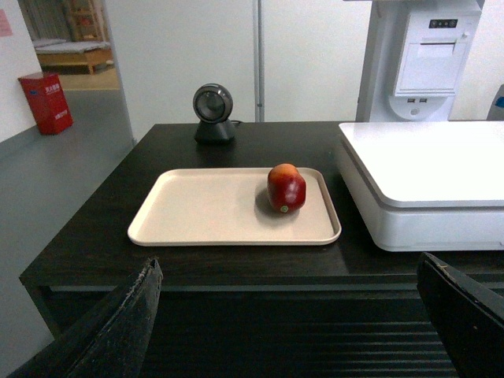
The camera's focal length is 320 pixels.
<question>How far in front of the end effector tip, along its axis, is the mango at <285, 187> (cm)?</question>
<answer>33.3</answer>
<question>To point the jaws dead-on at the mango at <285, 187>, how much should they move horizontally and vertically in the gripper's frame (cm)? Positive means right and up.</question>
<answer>(3.0, -15.7)</answer>
